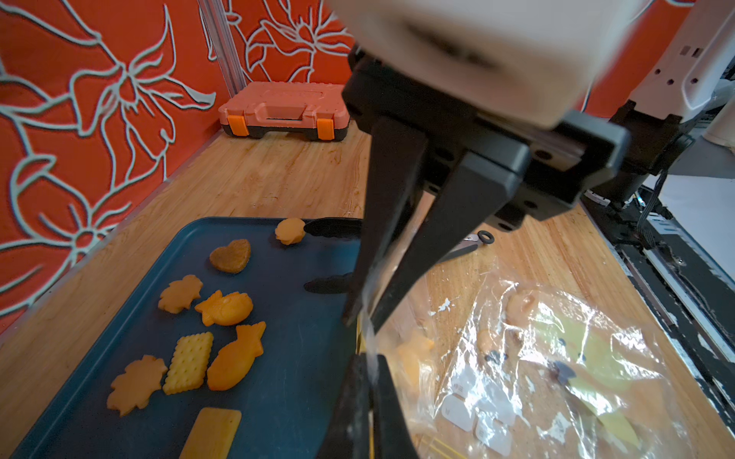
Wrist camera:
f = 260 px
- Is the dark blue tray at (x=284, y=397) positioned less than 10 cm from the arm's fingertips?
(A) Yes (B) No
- B
